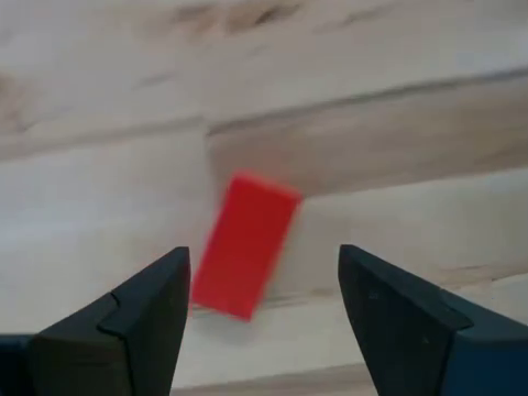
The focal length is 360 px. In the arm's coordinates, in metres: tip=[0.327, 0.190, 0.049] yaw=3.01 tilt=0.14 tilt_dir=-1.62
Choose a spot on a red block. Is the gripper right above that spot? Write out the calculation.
Red block: at (244, 244)
Where the gripper would land: (261, 222)
Gap right in the picture: about -0.007 m
Gap up in the picture: about -0.010 m
Picture right, in the arm's axes = (cos(yaw), sin(yaw)) = (cos(3.01), sin(3.01)) = (-0.991, 0.131)
Picture up, in the arm's axes = (-sin(yaw), cos(yaw)) = (-0.131, -0.991)
Move = gap right * picture right + gap up * picture up = -0.007 * (-0.991, 0.131) + (-0.010) * (-0.131, -0.991) = (0.008, 0.009) m
New position = tip + move = (0.327, 0.190) + (0.008, 0.009) = (0.335, 0.199) m
Distance to move = sqrt(0.008^2 + 0.009^2) = 0.012 m
Lined up (within 0.02 m)? 0.012 < 0.02, so yes
